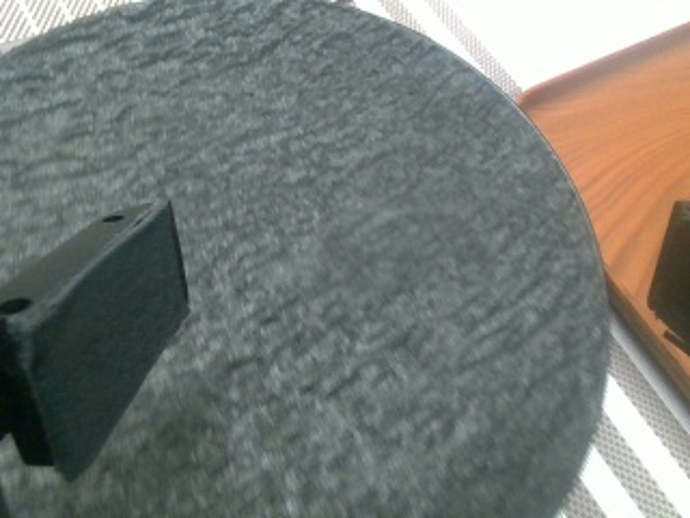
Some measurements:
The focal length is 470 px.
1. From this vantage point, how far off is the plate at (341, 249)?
15.8cm
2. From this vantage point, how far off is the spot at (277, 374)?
13.9cm
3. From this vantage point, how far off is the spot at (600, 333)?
14.1cm
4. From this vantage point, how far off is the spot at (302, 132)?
17.3cm
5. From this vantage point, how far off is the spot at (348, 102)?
17.9cm
